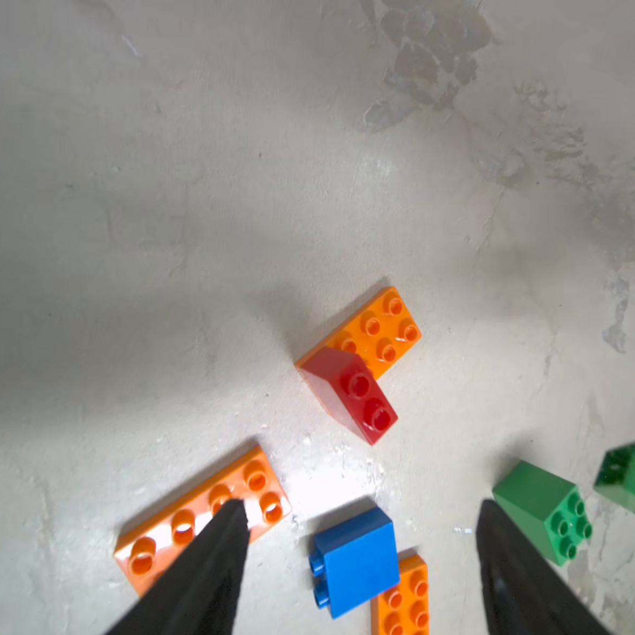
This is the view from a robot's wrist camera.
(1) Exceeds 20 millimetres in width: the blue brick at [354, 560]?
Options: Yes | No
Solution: Yes
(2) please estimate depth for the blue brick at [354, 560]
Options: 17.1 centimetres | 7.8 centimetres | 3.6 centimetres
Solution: 17.1 centimetres
